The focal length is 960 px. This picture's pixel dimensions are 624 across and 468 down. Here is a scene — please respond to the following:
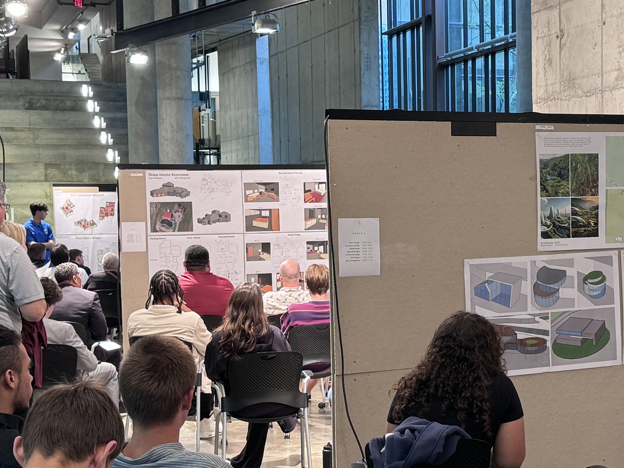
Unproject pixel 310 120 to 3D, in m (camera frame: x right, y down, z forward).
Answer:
(-0.01, -2.26, 19.32)

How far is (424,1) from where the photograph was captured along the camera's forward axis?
17.5 meters

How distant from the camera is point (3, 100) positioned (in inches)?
764

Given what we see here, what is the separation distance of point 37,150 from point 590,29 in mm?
13691

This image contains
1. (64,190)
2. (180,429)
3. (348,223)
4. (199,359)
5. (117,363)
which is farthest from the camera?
(64,190)

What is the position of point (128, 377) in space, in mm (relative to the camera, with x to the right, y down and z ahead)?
(-449, 356, 2416)

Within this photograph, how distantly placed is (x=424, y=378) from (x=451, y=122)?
1280 mm

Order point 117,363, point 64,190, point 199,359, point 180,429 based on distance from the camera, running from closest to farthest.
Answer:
1. point 180,429
2. point 199,359
3. point 117,363
4. point 64,190

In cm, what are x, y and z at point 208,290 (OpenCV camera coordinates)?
(-75, 41, 712)

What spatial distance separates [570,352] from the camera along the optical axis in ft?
13.9

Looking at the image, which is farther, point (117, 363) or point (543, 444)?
point (117, 363)

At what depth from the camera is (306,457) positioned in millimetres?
5500

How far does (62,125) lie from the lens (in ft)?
63.6

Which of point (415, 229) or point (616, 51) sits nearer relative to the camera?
point (415, 229)

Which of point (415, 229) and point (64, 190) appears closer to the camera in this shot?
point (415, 229)

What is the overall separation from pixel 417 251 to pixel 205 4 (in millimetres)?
7032

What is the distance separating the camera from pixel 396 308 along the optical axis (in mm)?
4027

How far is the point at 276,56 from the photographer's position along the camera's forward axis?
2130 cm

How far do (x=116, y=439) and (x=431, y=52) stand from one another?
52.9 ft

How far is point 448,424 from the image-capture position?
10.6 feet

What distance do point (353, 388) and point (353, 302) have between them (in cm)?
36

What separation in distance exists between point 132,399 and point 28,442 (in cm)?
61

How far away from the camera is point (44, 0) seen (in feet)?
85.6
